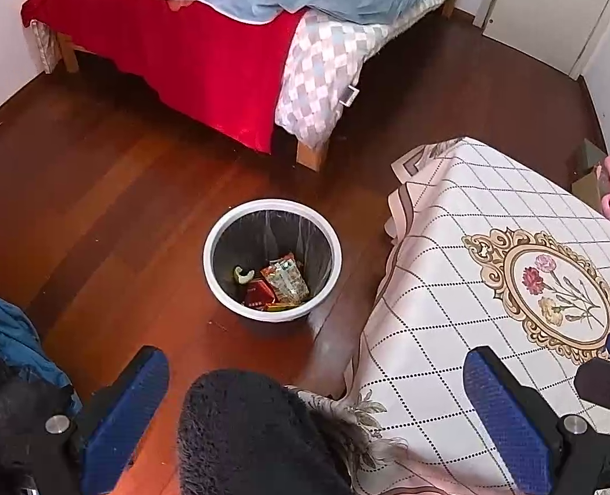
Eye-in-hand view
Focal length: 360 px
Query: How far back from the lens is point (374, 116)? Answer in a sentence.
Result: The camera is separated from point (374, 116) by 1.236 m.
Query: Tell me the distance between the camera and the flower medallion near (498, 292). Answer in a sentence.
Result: In this image, the depth of the flower medallion near (498, 292) is roughly 0.436 m.
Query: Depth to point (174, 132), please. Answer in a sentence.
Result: Point (174, 132) is at a depth of 1.117 m.
